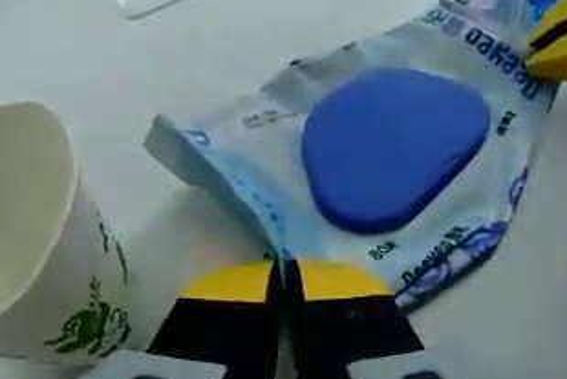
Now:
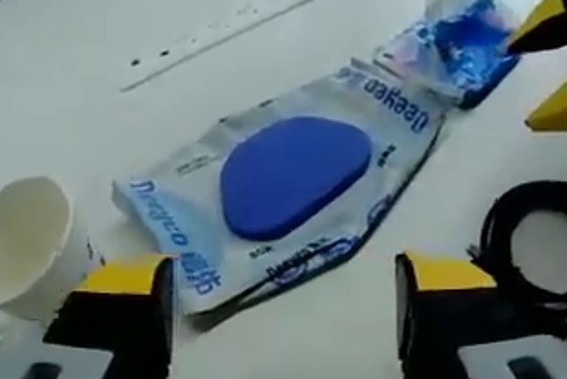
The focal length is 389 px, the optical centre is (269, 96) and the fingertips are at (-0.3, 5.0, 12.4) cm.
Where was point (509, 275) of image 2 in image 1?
out of view
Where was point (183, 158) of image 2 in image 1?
[250, 107]
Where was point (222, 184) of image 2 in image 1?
[305, 151]
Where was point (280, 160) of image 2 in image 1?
[386, 122]
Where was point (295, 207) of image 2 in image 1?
[418, 188]
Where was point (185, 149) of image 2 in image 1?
[248, 97]
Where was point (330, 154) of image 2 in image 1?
[446, 118]
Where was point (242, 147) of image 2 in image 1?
[327, 102]
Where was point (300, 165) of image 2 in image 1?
[413, 130]
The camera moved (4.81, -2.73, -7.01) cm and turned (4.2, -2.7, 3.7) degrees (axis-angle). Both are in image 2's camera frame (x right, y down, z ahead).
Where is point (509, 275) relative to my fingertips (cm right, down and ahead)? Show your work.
Same point in image 1: out of view, so can't triangulate
Depth by eye ≈ 16.2 cm
Right of the camera ≈ 12.8 cm
Down from the camera ≈ 9.5 cm
Offset = (right, down, depth) - fingertips = (12.8, 9.5, 16.2) - (-0.3, 5.0, 12.4) = (13.1, 4.5, 3.8) cm
Between the fingers? no
